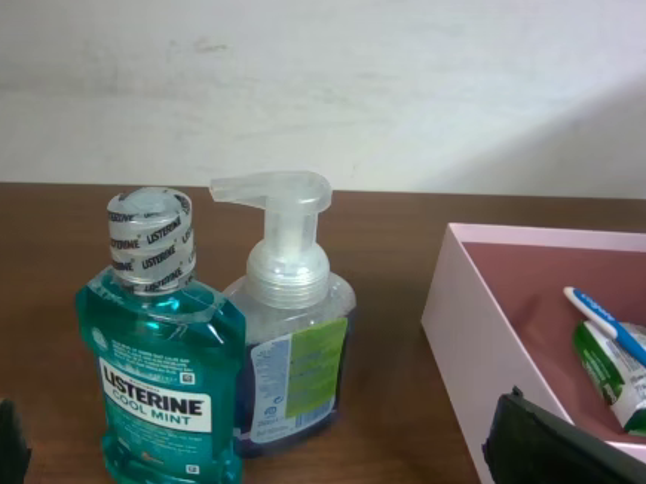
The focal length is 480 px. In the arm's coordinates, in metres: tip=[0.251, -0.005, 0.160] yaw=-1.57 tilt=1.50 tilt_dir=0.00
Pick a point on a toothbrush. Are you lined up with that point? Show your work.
Toothbrush: at (631, 351)
Where the gripper would land if lowered straight down: below the image
Gap right in the image ≈ 0.258 m
Gap up in the image ≈ 0.184 m
Image right, in the arm's axes = (cos(yaw), sin(yaw)) = (cos(-1.57), sin(-1.57)) = (0.001, -1.000)
Image up, in the arm's axes = (-sin(yaw), cos(yaw)) = (1.000, 0.001)
Move = gap right · image right + gap up · image up = 0.258 · (0.001, -1.000) + 0.184 · (1.000, 0.001) = (0.184, -0.258) m
New position = tip + move = (0.251, -0.005) + (0.184, -0.258) = (0.435, -0.263) m
Distance to move = √(0.184² + (-0.258)²) = 0.317 m
Lined up (within 0.02 m)? 0.317 ≥ 0.02, so no
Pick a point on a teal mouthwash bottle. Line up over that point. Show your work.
Teal mouthwash bottle: at (164, 389)
Where the gripper would land if lowered straight down: below the image
Gap right in the image ≈ -0.037 m
Gap up in the image ≈ 0.079 m
Image right, in the arm's axes = (cos(yaw), sin(yaw)) = (cos(-1.57), sin(-1.57)) = (0.001, -1.000)
Image up, in the arm's axes = (-sin(yaw), cos(yaw)) = (1.000, 0.001)
Move = gap right · image right + gap up · image up = -0.037 · (0.001, -1.000) + 0.079 · (1.000, 0.001) = (0.079, 0.037) m
New position = tip + move = (0.251, -0.005) + (0.079, 0.037) = (0.330, 0.032) m
Distance to move = √(0.079² + 0.037²) = 0.087 m
Lined up already (within 0.02 m)? 0.087 ≥ 0.02, so no
